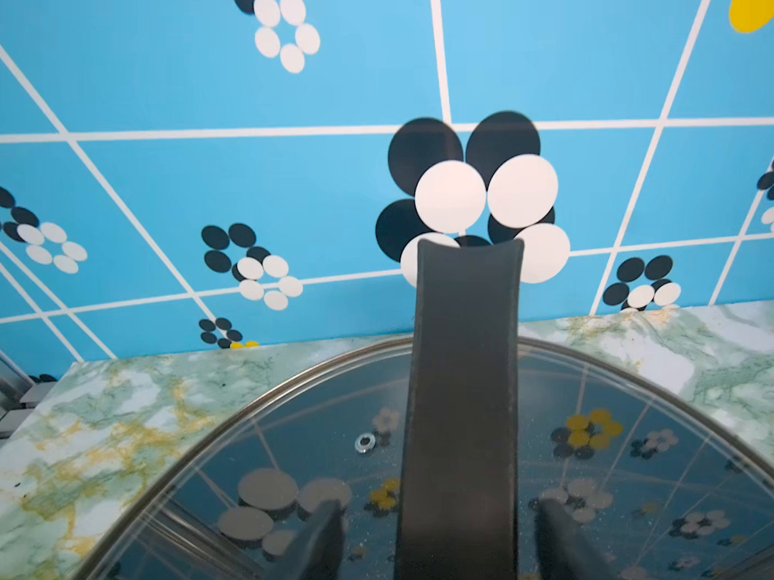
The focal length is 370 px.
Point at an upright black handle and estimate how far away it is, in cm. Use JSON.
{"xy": [462, 369], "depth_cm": 9.5}
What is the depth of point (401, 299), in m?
0.35
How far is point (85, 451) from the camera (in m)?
0.29
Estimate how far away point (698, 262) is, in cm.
34.5
